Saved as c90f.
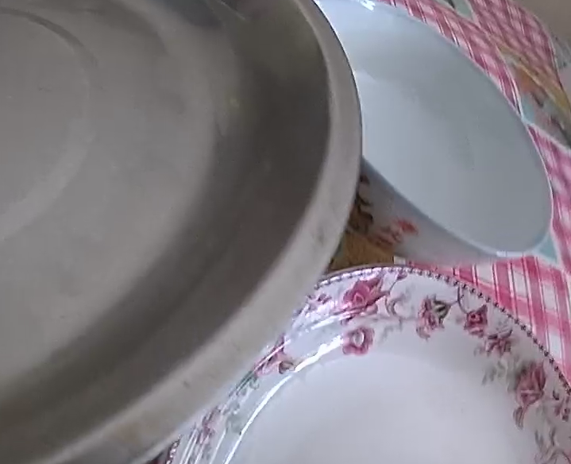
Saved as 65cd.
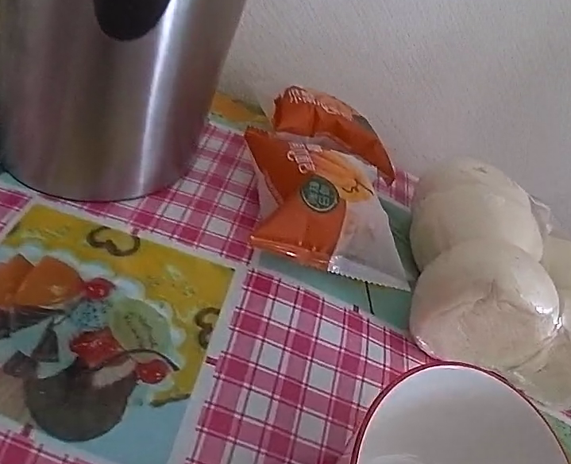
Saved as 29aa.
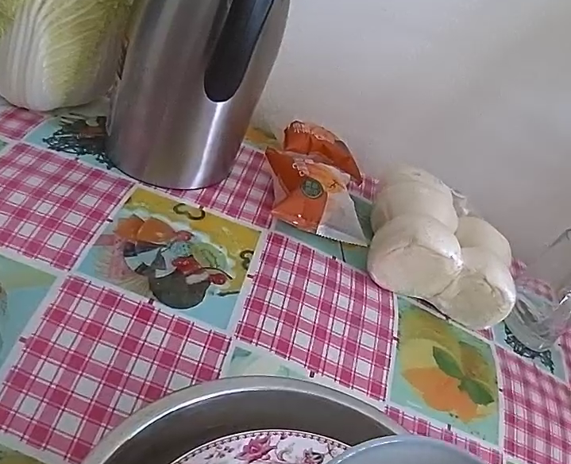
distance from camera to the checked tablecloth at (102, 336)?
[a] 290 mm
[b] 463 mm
[a]

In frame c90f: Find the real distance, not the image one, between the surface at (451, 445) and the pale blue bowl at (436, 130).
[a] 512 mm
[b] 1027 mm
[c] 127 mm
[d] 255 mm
[c]

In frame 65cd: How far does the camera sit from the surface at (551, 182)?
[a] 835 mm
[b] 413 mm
[b]

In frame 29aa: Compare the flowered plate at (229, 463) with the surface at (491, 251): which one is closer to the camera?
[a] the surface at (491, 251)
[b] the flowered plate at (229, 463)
[b]

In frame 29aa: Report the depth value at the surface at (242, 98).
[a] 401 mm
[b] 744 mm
[a]

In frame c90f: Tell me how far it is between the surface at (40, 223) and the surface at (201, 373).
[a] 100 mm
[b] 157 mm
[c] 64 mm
[c]

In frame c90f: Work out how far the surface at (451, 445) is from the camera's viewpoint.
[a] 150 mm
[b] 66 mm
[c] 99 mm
[a]

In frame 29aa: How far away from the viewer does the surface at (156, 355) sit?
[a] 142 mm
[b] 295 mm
[b]

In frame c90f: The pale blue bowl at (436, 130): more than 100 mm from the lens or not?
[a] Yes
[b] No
[a]

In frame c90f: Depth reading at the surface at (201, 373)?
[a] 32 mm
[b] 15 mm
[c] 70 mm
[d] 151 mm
[c]

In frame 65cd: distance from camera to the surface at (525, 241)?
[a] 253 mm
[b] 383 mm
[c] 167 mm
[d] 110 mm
[a]

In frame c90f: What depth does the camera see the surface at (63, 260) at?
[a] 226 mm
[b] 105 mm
[b]

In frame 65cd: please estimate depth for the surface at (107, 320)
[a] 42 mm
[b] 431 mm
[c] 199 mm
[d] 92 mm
[c]

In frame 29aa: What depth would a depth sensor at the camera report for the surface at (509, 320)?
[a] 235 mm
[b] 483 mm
[b]

